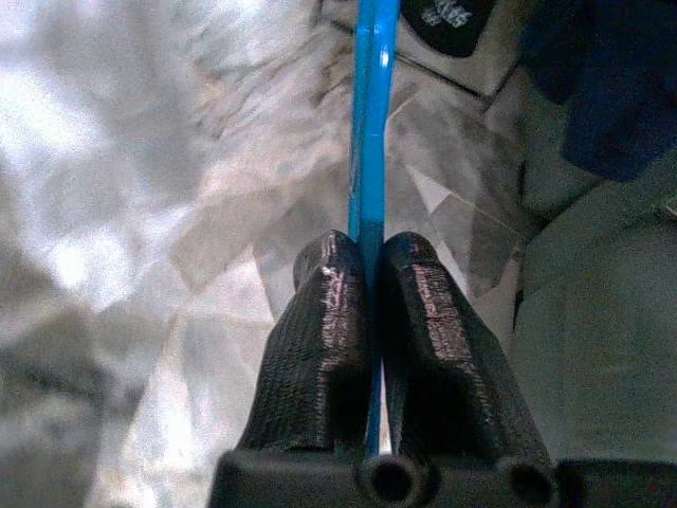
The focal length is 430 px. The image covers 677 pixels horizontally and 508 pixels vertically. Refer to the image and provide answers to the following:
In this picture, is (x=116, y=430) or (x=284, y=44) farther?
(x=284, y=44)

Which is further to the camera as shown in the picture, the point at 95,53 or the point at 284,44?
the point at 284,44

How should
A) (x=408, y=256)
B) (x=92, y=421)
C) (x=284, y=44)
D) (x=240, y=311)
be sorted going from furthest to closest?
(x=284, y=44), (x=240, y=311), (x=92, y=421), (x=408, y=256)

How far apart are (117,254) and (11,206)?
0.190 metres

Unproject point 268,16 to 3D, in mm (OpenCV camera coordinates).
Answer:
(-173, -584, 1045)

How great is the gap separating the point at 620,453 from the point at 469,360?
25.76 inches

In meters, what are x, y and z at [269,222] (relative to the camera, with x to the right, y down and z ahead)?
(-0.140, -0.061, 0.865)

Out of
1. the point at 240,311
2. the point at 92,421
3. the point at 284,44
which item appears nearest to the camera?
the point at 92,421

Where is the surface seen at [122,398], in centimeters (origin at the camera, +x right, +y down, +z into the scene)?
(-34.3, 23.0, 67.6)

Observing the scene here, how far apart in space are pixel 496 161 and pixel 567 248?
0.370m

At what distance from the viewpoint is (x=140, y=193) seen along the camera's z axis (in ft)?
2.646

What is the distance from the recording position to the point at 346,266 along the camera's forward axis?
0.250ft

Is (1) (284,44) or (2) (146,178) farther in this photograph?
(1) (284,44)

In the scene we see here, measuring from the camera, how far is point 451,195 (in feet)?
3.356

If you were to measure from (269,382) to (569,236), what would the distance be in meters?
0.903

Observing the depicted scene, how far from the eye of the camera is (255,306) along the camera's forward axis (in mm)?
803

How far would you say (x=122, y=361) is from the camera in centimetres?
69.7

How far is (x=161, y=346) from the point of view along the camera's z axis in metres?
0.727

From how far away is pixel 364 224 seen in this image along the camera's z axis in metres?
0.091

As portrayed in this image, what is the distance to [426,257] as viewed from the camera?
0.077 meters

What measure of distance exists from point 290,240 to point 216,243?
14.5cm

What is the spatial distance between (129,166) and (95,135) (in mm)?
88

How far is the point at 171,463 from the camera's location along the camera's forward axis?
2.195 ft
